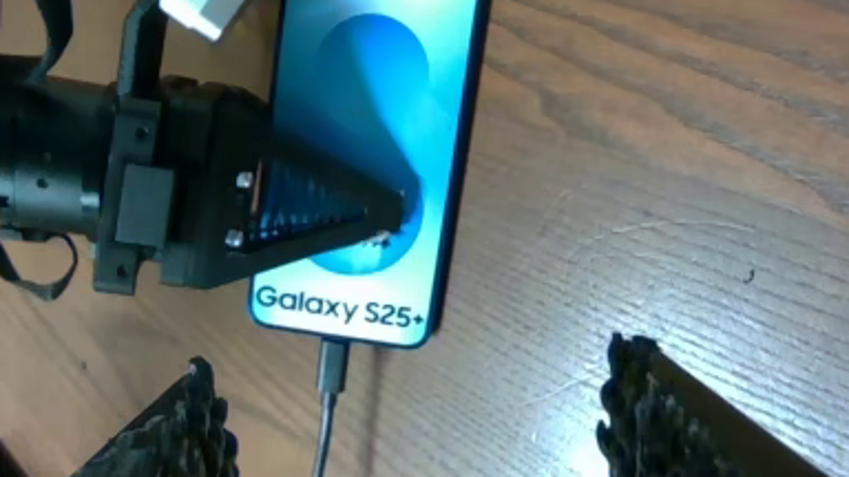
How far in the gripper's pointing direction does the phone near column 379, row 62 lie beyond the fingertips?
Measured along the approach axis, the fingertips are short of the phone near column 379, row 62 by 19.6 cm.
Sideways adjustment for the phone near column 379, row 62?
Measured left/right from the fingertips, the phone near column 379, row 62 sits 0.7 cm left.
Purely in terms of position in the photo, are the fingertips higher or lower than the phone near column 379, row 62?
The fingertips are lower in the photo.
